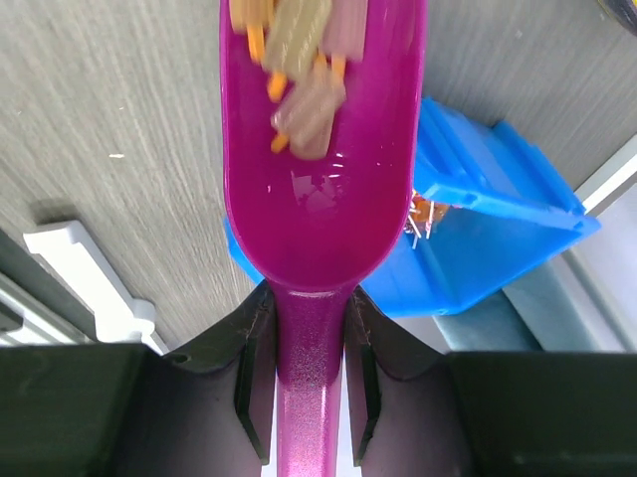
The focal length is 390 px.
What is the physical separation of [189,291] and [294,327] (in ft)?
1.115

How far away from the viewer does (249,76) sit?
117 mm

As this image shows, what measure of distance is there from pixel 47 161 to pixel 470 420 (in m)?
0.286

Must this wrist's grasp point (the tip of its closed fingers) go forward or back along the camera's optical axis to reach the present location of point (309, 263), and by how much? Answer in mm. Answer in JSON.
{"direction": "back", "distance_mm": 25}

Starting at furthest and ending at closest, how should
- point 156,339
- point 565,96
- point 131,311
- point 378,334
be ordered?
point 156,339
point 131,311
point 565,96
point 378,334

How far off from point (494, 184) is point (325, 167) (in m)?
0.149

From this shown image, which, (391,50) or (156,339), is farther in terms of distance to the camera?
(156,339)

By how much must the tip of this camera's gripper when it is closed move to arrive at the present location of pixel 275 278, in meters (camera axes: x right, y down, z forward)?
(-0.011, -0.005, -0.028)

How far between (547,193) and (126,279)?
376 millimetres

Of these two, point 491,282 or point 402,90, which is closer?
point 402,90

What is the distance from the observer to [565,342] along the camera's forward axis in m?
0.317

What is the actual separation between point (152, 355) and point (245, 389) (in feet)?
0.119

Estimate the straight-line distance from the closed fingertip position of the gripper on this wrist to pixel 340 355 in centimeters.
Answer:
2.9

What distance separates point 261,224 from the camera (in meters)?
0.128

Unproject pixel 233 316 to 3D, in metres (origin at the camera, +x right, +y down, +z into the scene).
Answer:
(-0.022, 0.020, 0.099)

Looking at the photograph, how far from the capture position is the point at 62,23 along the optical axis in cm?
18.2

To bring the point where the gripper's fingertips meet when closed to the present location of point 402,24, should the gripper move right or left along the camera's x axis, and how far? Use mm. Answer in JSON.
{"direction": "right", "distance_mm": 26}

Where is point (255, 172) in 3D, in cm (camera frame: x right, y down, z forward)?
(-2.1, -2.2, 12.7)

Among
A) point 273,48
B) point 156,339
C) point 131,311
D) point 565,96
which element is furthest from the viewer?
point 156,339

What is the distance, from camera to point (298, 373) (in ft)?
0.421

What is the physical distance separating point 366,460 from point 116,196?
0.267m

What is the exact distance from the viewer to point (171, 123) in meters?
0.245

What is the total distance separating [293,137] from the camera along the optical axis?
12.8cm

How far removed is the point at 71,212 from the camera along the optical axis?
284 millimetres

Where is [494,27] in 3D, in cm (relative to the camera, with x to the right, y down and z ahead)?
(11.3, -13.7, 25.1)

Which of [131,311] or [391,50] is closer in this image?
[391,50]

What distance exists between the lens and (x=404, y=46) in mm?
111
